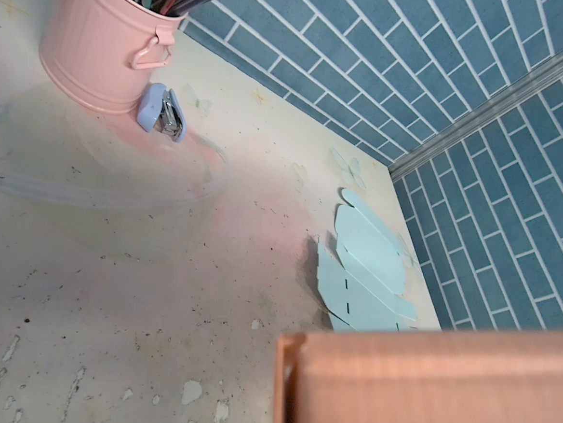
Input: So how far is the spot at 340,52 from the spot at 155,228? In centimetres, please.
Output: 46.8 cm
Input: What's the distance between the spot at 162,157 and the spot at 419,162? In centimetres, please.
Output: 74.7 cm
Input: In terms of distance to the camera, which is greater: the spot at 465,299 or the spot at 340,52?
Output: The spot at 465,299
